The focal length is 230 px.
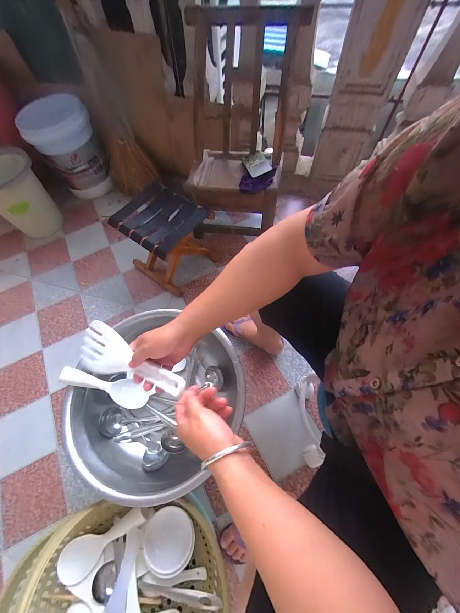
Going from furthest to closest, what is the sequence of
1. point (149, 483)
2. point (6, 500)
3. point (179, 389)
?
1. point (6, 500)
2. point (149, 483)
3. point (179, 389)

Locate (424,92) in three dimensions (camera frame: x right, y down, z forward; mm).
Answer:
(628, -687, 823)

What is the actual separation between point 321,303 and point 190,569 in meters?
0.585

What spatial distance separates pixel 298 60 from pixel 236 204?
422 millimetres

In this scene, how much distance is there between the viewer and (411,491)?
0.661 feet

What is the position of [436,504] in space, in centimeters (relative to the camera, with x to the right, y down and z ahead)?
(16.9, 16.4, 18.3)

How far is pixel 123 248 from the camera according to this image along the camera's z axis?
3.322ft

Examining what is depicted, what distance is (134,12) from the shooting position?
94.7 centimetres

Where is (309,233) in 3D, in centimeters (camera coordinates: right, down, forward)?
(9.7, -8.8, 29.4)

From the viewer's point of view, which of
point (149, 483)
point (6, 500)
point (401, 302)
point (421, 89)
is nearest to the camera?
point (401, 302)

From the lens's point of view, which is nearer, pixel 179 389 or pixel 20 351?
pixel 179 389

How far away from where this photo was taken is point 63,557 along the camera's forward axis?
41.4 centimetres

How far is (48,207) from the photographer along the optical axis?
1.096 m

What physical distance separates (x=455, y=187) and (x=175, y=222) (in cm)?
73.3

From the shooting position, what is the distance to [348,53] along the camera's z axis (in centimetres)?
76.7

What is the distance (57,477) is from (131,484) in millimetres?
435

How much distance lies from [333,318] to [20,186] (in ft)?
4.334

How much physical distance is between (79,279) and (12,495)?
774 millimetres

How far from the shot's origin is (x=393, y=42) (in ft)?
2.329

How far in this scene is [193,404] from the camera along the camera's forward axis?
0.976ft

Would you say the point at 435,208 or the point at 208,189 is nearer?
the point at 435,208

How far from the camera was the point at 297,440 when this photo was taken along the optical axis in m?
0.697

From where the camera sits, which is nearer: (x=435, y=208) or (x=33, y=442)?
(x=435, y=208)
